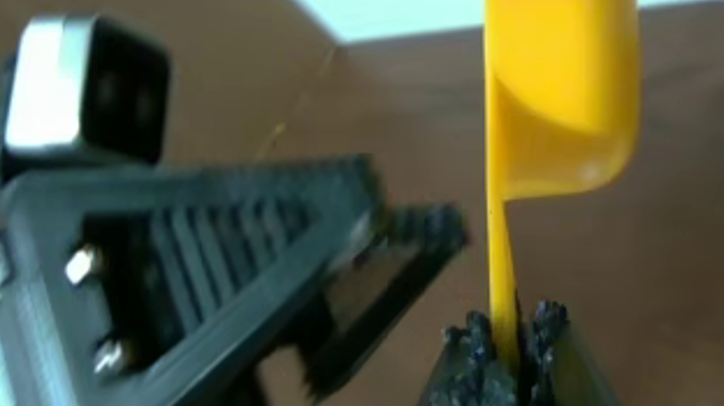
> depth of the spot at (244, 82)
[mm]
940 mm
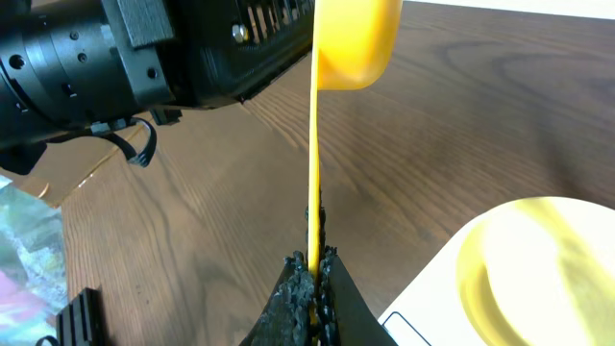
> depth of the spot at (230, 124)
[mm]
591 mm
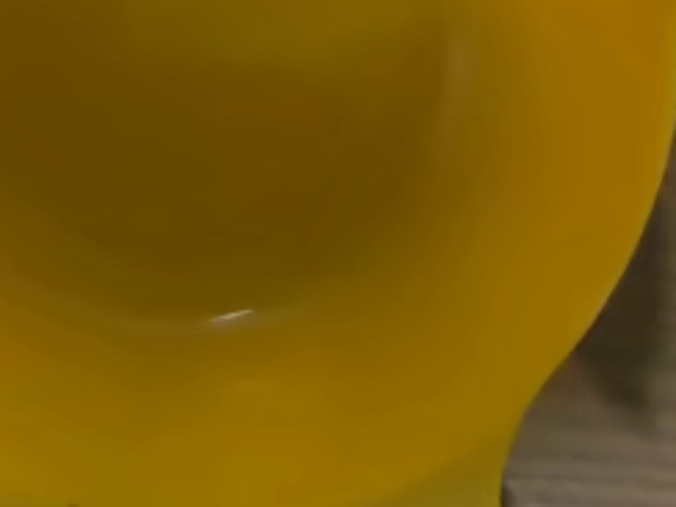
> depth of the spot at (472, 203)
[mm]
82 mm
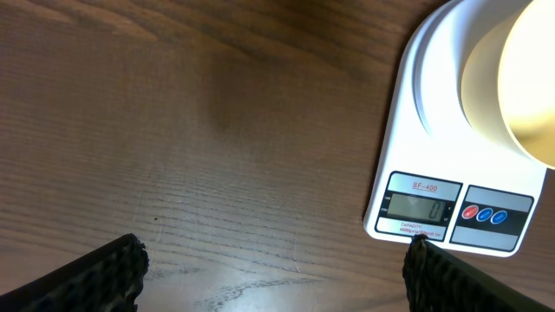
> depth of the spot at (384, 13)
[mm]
240 mm
